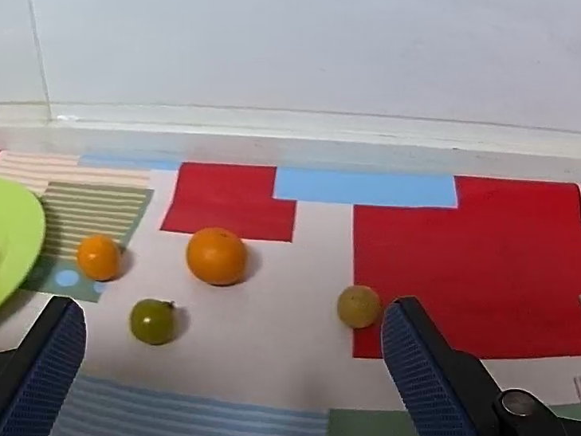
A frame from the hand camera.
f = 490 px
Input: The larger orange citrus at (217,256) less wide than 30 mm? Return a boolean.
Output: false
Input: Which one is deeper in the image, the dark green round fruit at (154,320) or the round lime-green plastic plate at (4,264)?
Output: Looks like the round lime-green plastic plate.
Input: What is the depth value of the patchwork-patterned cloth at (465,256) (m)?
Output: Close to 0.337 m.
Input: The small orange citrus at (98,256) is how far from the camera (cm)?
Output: Approximately 33.0 cm.
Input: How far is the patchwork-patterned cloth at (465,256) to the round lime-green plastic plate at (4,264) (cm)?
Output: approx 34.6 cm
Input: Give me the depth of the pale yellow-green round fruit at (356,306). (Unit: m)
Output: The depth is 0.285 m.
